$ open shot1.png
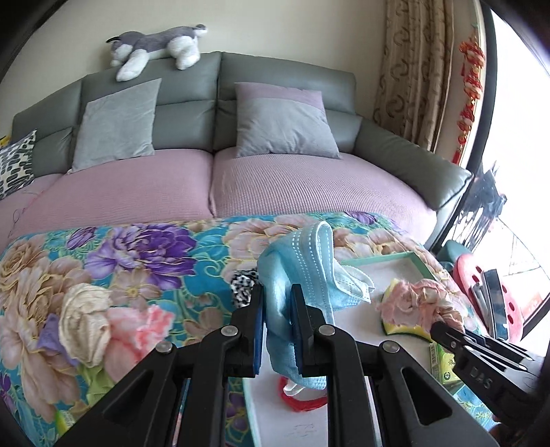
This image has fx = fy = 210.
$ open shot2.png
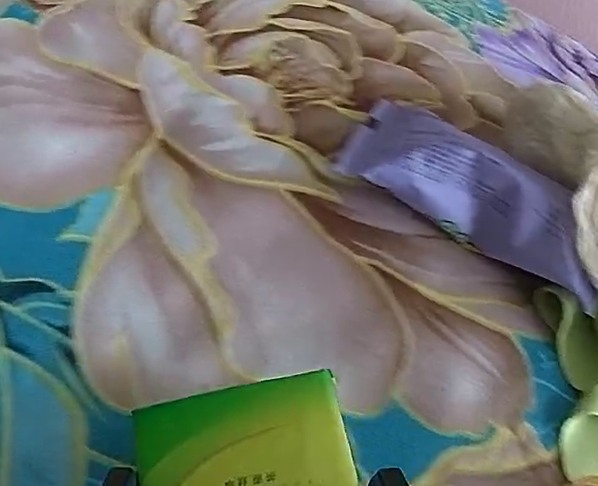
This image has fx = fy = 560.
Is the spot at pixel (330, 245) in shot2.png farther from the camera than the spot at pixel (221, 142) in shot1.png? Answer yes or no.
no
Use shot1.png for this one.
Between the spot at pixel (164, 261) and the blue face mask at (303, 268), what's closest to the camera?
the blue face mask at (303, 268)
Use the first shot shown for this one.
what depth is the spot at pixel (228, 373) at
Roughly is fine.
63 millimeters
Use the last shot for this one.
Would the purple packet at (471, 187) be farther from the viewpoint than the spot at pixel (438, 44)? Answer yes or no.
no
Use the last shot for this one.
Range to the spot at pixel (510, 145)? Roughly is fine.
211 millimeters
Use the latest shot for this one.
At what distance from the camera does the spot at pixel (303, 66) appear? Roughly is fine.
238 millimeters
